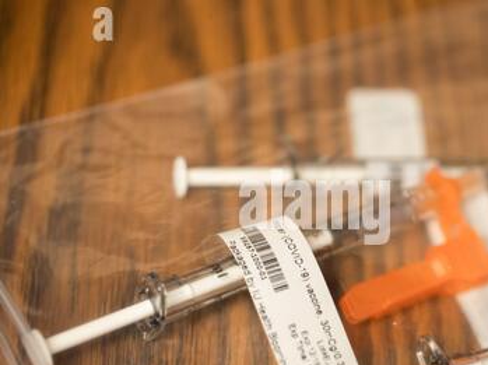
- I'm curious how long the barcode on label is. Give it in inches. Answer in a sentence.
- It measures roughly 0.6 inches.
